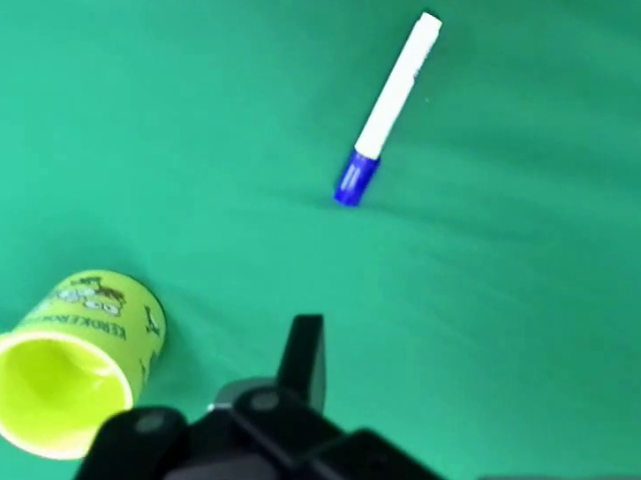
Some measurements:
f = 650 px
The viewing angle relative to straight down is 20°.
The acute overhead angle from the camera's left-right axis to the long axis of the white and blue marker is 67°.
